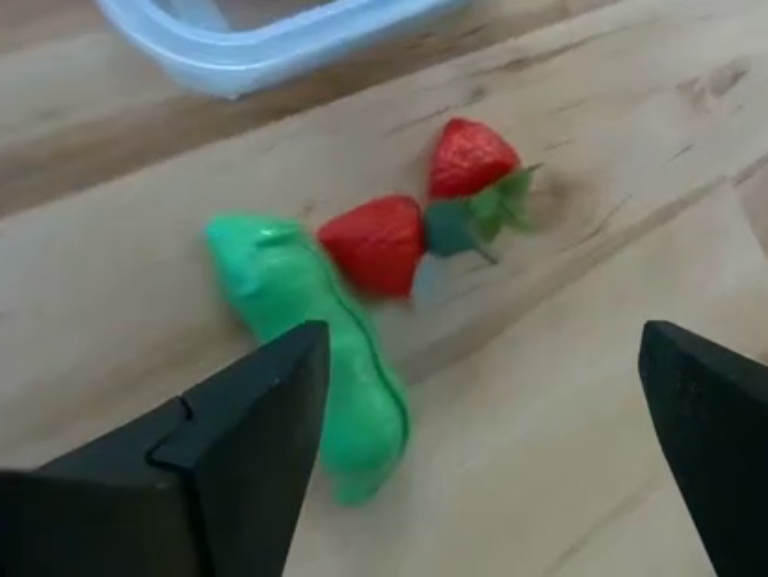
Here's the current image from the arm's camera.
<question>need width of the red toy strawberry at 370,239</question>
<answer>approximately 3 cm</answer>
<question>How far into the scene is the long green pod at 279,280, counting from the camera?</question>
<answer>approximately 17 cm</answer>
